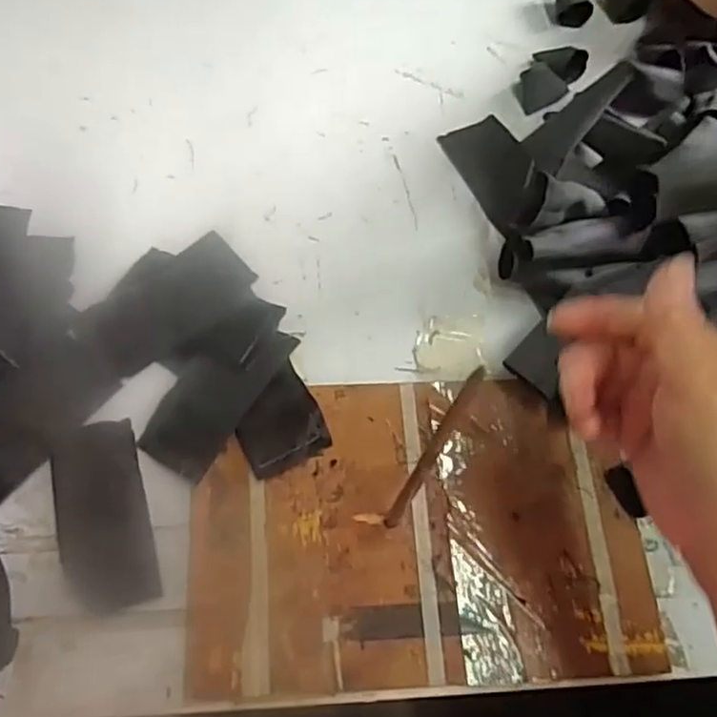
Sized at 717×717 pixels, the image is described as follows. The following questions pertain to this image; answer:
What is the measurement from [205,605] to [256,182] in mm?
308

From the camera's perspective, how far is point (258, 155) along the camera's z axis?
52.5cm

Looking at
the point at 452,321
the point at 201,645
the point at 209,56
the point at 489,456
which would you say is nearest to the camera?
the point at 201,645

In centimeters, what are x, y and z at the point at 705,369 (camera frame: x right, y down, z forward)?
(13.3, 0.4, 26.6)

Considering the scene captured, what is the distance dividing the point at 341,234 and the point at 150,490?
23.1 cm

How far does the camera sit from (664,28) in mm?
610

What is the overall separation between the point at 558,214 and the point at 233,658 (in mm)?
347

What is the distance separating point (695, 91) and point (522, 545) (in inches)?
15.75

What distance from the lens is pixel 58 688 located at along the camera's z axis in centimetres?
37.7

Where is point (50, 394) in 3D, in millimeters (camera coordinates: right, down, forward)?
(-204, 24, 430)

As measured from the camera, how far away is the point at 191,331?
17.75 inches

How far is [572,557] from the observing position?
0.418m

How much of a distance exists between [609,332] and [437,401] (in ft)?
0.497

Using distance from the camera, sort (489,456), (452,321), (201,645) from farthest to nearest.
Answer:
(452,321)
(489,456)
(201,645)

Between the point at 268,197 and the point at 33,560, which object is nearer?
the point at 33,560

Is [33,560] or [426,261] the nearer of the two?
[33,560]

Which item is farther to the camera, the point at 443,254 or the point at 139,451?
the point at 443,254

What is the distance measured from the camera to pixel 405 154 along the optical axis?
53.5 centimetres

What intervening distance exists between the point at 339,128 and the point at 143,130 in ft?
0.529

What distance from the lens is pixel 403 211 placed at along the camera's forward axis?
515 millimetres

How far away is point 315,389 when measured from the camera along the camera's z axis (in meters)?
0.440

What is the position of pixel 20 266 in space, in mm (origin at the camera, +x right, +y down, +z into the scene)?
(-242, -66, 460)

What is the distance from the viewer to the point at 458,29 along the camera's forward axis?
23.67 inches
